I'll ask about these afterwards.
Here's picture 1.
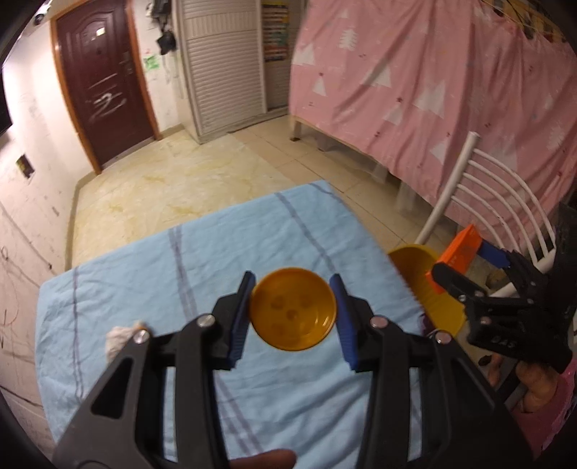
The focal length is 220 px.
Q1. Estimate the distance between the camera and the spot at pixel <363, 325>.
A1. It's about 7.6 cm away.

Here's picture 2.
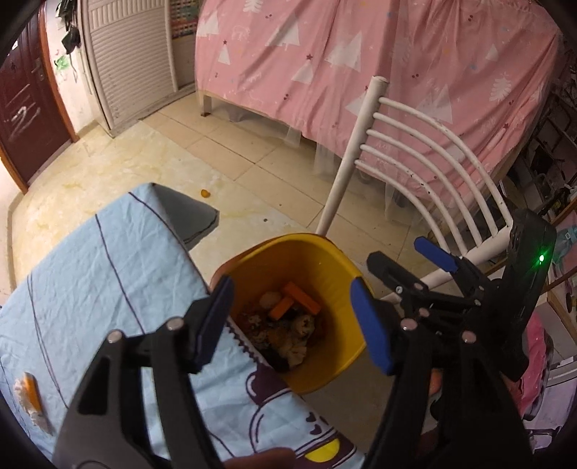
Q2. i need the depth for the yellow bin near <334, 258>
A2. Close to 34.3 cm.

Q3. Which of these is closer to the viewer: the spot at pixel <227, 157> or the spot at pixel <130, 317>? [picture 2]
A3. It's the spot at pixel <130, 317>.

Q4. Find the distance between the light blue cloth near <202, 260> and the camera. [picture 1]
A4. About 25.7 cm from the camera.

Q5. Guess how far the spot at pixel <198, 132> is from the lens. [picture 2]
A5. That's 145.4 cm.

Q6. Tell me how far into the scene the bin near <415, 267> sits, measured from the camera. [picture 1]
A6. Estimated at 43.5 cm.

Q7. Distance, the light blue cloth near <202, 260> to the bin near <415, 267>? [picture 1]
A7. My estimate is 42.6 cm.

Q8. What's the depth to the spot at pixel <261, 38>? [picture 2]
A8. 90.4 cm.

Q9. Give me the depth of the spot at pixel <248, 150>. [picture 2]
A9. Roughly 139.1 cm.

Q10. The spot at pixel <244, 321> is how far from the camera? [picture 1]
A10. 8.6 cm or so.

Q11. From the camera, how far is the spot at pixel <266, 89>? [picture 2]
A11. Depth: 112.0 cm.

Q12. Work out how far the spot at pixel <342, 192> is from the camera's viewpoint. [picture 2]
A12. Roughly 49.9 cm.

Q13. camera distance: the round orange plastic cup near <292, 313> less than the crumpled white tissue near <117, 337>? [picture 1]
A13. yes

